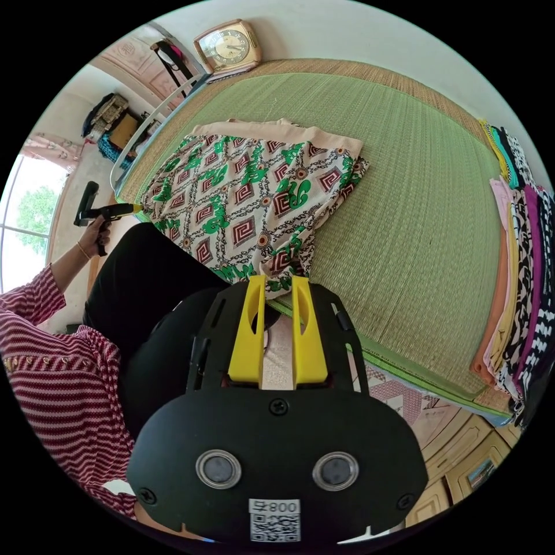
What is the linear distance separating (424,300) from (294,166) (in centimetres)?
35.3

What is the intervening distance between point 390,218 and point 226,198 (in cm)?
35.1

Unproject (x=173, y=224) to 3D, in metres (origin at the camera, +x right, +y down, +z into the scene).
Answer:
(-0.278, -0.151, 0.355)

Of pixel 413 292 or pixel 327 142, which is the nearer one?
pixel 413 292

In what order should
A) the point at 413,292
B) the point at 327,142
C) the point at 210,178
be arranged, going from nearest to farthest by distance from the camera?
the point at 413,292, the point at 327,142, the point at 210,178

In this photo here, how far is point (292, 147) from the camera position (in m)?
0.307

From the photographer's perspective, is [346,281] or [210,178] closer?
[346,281]

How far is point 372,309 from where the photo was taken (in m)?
0.246

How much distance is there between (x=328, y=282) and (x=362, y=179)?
0.225 metres

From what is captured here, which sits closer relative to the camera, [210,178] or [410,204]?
[410,204]

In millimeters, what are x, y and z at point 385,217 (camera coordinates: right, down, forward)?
(196, -120, 254)

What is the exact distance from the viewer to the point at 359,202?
268mm

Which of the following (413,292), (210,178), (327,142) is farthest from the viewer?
(210,178)

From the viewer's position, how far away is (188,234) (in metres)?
0.342

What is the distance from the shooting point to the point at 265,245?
11.17 inches

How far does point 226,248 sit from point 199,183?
0.801 feet

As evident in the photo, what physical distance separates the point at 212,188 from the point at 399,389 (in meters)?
1.328

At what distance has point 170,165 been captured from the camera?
1.343ft

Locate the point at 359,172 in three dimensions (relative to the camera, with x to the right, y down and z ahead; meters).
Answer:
(0.159, -0.219, 0.262)

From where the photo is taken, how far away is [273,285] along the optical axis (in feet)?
0.887

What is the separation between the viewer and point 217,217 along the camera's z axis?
1.091 feet

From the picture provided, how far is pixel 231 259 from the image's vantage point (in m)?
0.305

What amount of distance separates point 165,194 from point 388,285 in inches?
24.47
